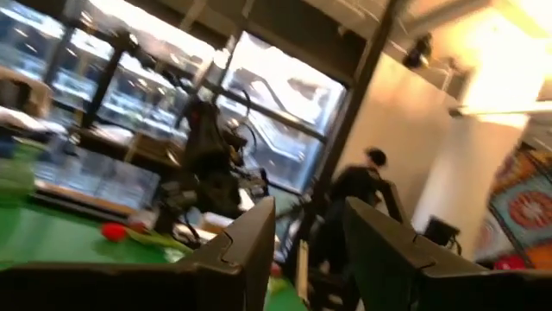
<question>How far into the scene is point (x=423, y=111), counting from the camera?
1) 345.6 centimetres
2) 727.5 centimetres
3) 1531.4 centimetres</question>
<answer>1</answer>
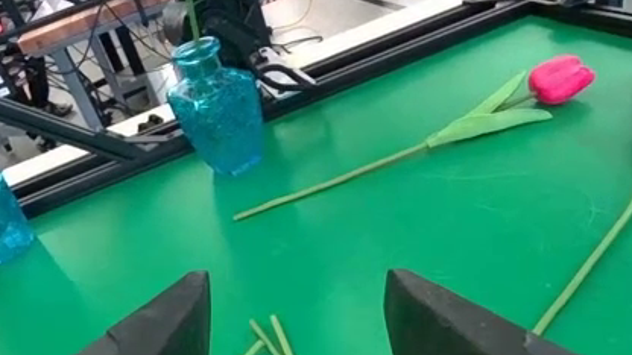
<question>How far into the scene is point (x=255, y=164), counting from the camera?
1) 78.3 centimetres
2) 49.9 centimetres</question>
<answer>2</answer>
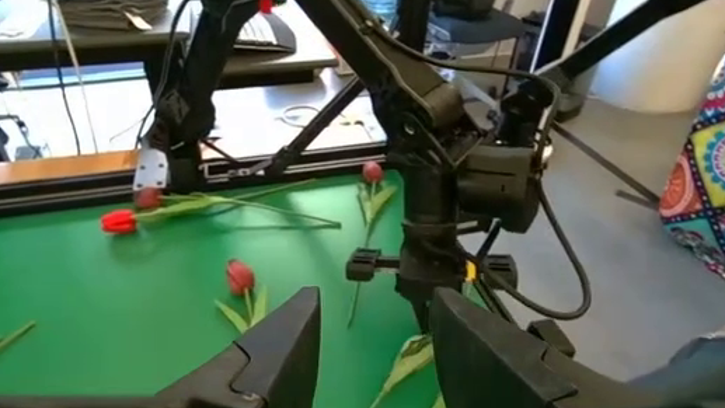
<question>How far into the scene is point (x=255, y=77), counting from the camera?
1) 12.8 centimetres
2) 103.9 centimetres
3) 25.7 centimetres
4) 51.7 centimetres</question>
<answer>2</answer>
